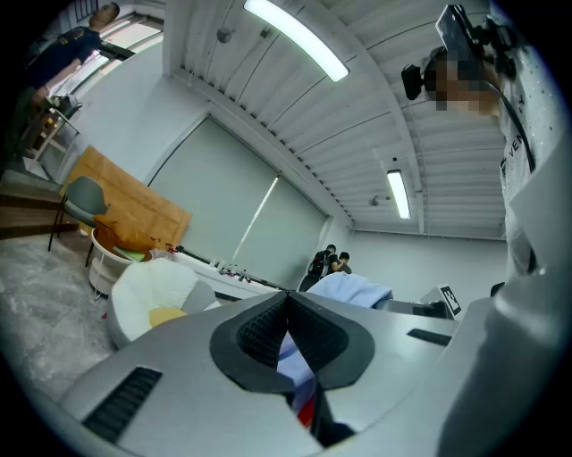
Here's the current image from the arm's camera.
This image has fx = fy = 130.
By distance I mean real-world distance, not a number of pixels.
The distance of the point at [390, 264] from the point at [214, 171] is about 4.41 meters.
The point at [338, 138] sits 1.87 meters from the camera.
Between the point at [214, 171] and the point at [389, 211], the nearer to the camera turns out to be the point at [214, 171].
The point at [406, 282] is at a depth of 2.39 meters.
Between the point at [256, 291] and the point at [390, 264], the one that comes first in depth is the point at [256, 291].
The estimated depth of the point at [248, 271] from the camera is 2.52 meters.
